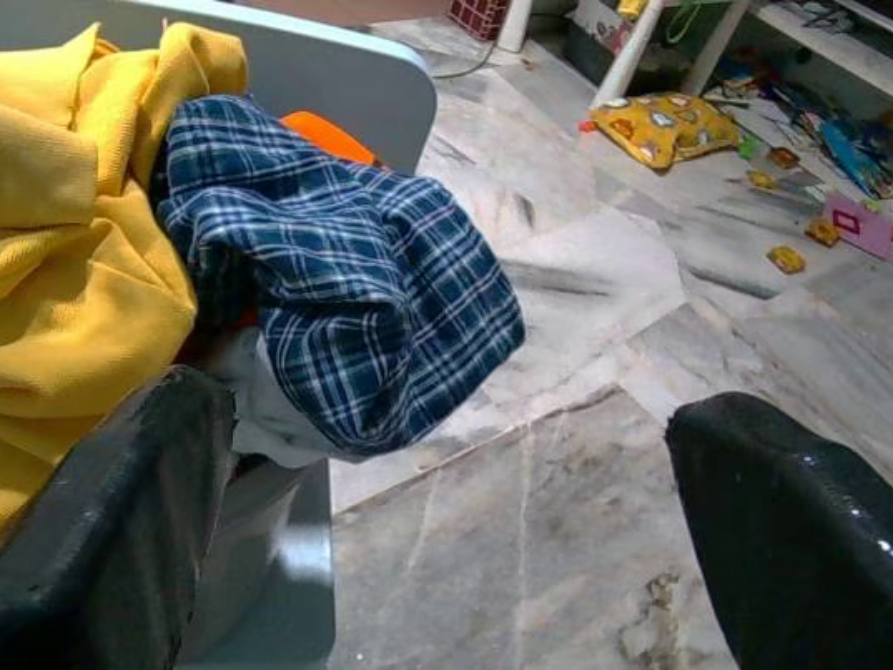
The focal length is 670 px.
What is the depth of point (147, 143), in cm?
28.1
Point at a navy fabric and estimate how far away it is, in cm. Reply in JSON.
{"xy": [389, 311], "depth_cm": 24.8}
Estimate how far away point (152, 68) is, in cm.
29.3
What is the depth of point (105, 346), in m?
0.231
